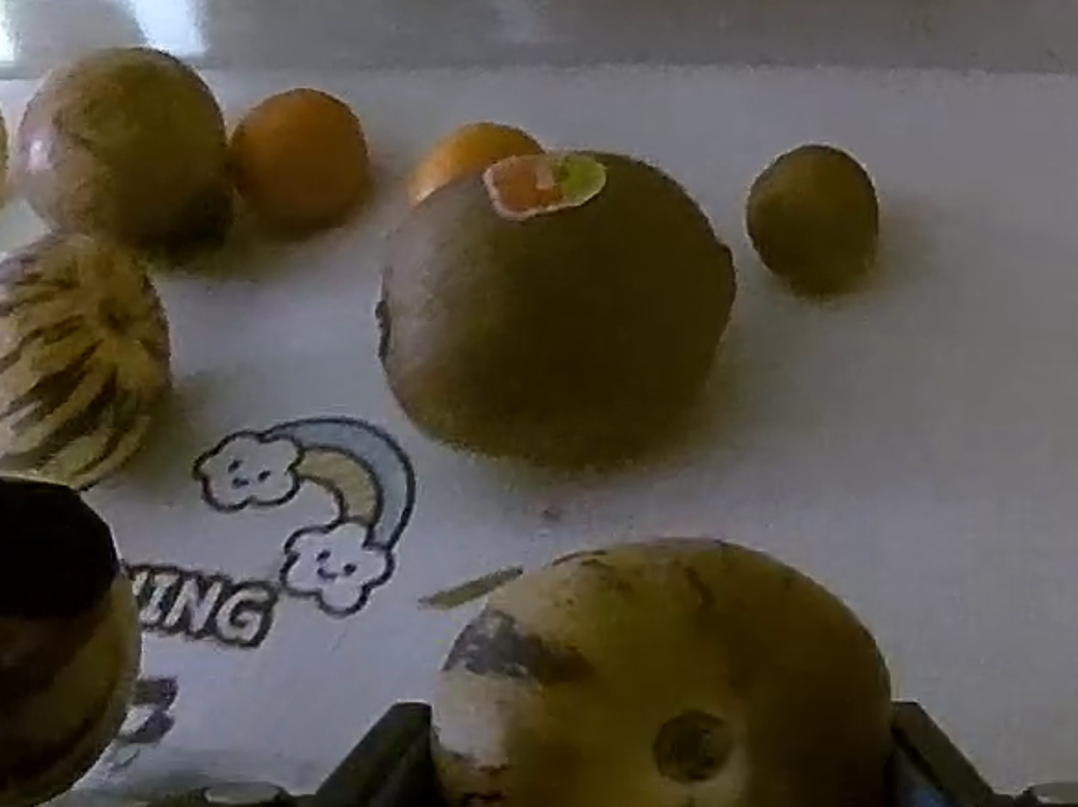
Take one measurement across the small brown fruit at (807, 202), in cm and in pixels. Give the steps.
True size ≈ 3.0 cm
Endpoints: (783, 155), (851, 290)
Apparent size = √((851 − 783)² + (290 − 155)²) = 151 px
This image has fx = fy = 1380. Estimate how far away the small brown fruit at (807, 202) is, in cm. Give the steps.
Distance from the camera = focal length × true size ÷ apparent size = 1380 × 3.0 ÷ 151 = 27.4 cm
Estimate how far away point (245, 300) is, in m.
0.311
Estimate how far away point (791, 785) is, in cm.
11.8
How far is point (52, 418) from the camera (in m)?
0.249
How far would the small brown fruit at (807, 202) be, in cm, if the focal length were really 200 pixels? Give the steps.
Distance from the camera = focal length × true size ÷ apparent size = 200 × 3.0 ÷ 151 = 4.0 cm
